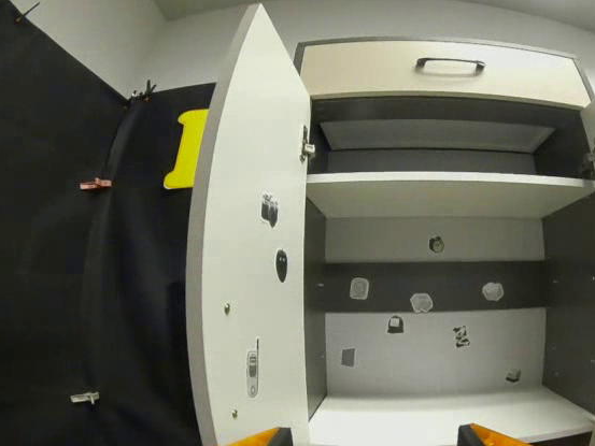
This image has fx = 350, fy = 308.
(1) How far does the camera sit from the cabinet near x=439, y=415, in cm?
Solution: 47 cm
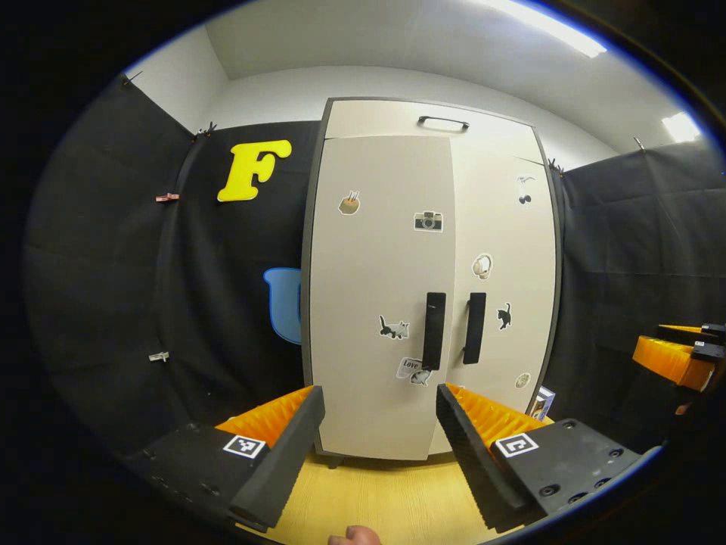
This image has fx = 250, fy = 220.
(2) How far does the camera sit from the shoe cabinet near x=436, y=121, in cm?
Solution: 44 cm
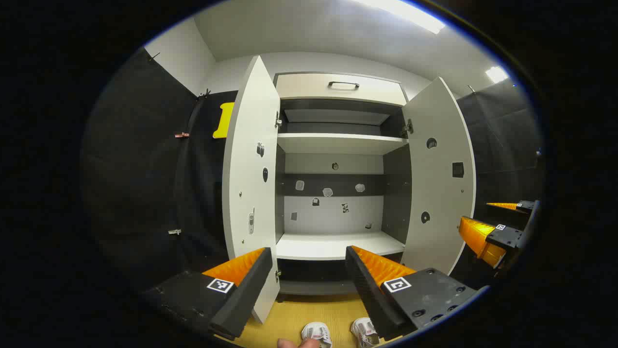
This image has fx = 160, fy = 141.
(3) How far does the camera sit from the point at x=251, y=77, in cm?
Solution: 25 cm
